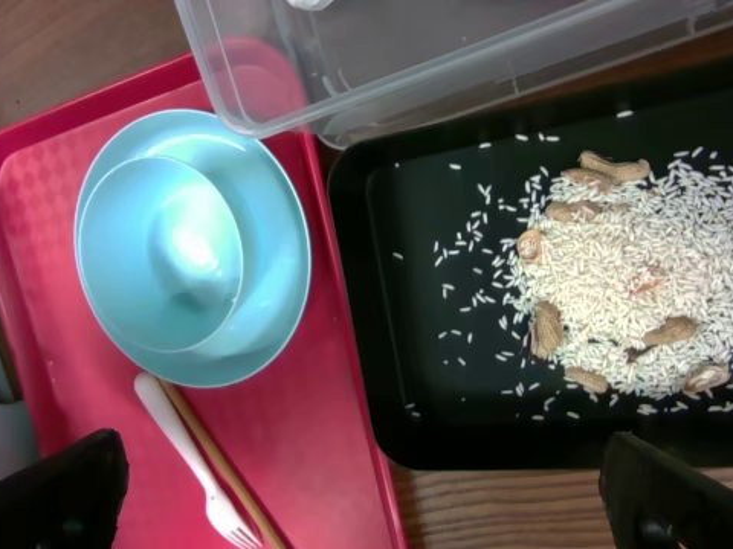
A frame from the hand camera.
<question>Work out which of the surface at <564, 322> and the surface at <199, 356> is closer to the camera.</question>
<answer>The surface at <564, 322> is closest.</answer>
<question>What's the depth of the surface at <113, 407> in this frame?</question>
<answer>It's 15.5 inches away.</answer>
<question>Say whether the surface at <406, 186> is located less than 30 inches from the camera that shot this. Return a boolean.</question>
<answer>True</answer>
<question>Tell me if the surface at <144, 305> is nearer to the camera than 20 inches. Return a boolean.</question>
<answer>True</answer>
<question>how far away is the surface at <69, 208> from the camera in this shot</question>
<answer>I'd say 14.8 inches.</answer>
